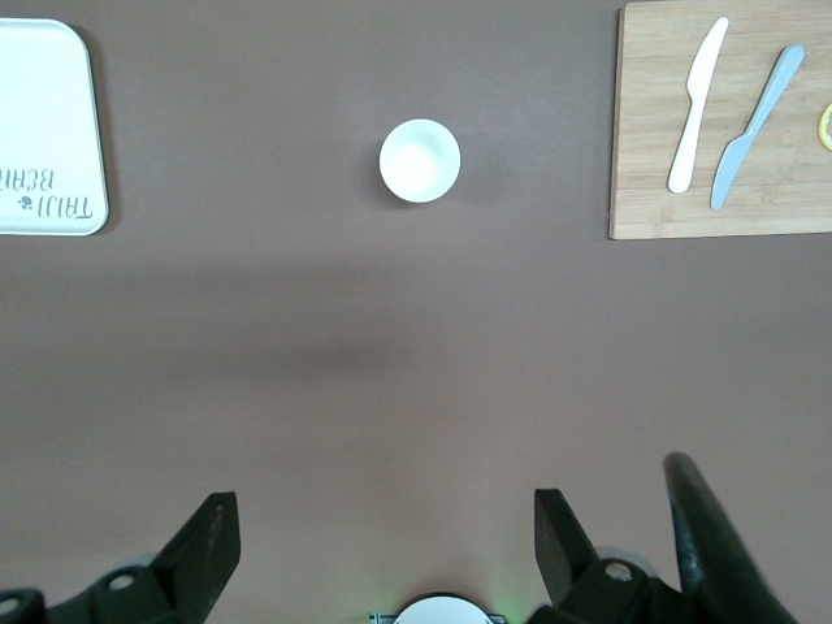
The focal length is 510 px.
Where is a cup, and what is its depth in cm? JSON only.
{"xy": [420, 152], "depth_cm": 51.1}
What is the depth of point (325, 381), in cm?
61.4
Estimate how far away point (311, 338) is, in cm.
60.2
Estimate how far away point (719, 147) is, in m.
0.536
